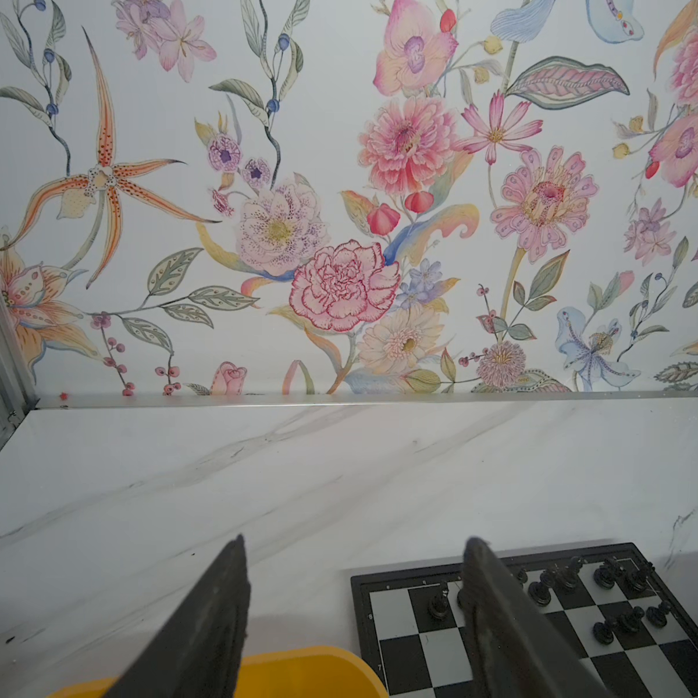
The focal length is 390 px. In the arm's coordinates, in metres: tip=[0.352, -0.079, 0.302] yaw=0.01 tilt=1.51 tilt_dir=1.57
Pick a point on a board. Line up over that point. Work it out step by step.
Board: at (658, 662)
Going straight down, the gripper lands: below the picture
Offset right in the picture ≈ 0.297 m
Offset up in the picture ≈ 0.101 m
Picture right, in the arm's axes = (cos(yaw), sin(yaw)) = (cos(0.01), sin(0.01)) = (1.000, 0.010)
Picture up, in the arm's axes = (-sin(yaw), cos(yaw)) = (-0.010, 1.000)
Move = offset right × picture right + offset up × picture up = 0.297 × (1.000, 0.010) + 0.101 × (-0.010, 1.000) = (0.296, 0.104) m
New position = tip + move = (0.352, -0.079) + (0.296, 0.104) = (0.648, 0.025) m
Distance to move = √(0.296² + 0.104²) = 0.314 m
Already lined up (within 0.02 m)? 0.314 ≥ 0.02, so no
